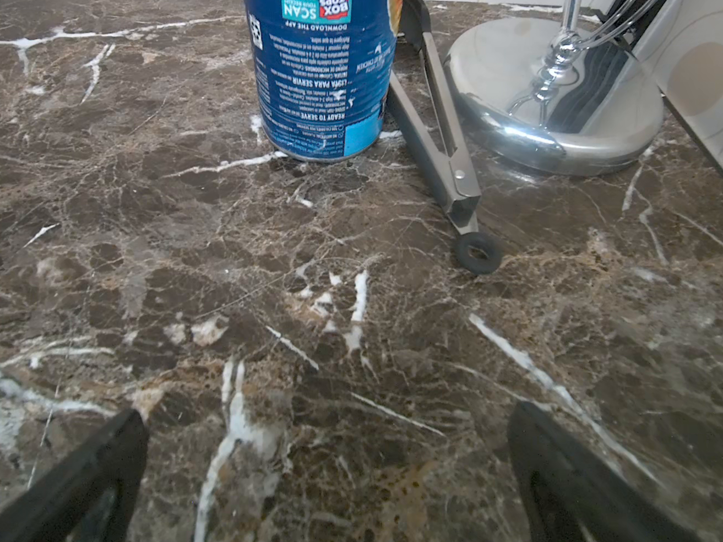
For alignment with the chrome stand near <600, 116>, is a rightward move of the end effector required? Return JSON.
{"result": true}
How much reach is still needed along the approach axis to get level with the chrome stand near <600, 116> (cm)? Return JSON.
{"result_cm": 17.8}
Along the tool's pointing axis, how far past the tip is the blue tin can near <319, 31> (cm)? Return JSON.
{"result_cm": 12.4}
